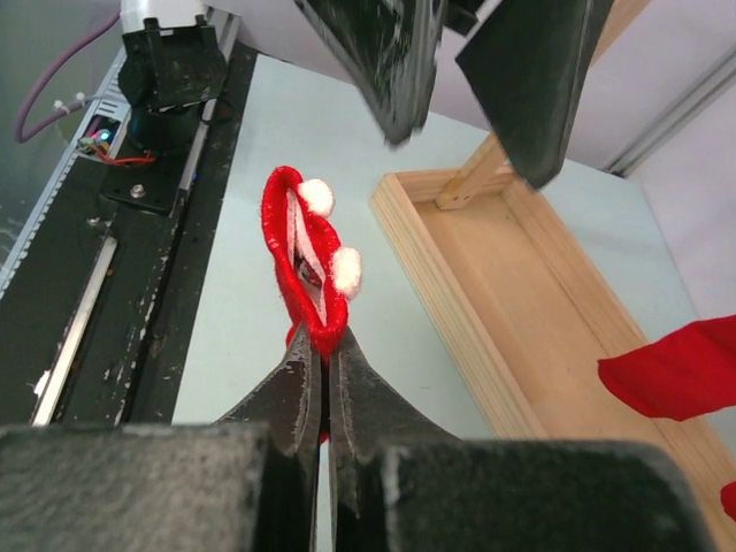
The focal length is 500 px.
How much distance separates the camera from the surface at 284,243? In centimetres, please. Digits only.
13.7
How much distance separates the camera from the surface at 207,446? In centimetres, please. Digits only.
3.2
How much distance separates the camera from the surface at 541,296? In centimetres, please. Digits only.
64.8
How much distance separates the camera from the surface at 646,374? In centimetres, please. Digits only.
36.8
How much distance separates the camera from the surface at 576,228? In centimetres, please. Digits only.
77.6
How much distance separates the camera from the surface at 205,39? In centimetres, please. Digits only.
44.3
